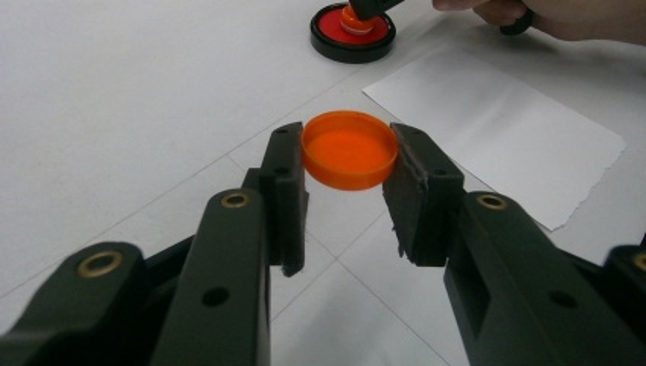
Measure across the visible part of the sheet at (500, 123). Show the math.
True span ≈ 14.6 cm
Edge pixels: (412, 62), (591, 187)
Span in pixels = sqrt((591 - 412)^2 + (187 - 62)^2) = 218 px
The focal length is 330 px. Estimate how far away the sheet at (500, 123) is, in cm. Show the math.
Depth = focal length * true span / span in pixels = 330 * 14.6 / 218 = 22.1 cm
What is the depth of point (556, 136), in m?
0.220
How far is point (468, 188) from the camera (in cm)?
19.2
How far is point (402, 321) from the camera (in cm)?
14.8
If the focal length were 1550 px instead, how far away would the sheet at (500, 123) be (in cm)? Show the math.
Depth = focal length * true span / span in pixels = 1550 * 14.6 / 218 = 103.8 cm
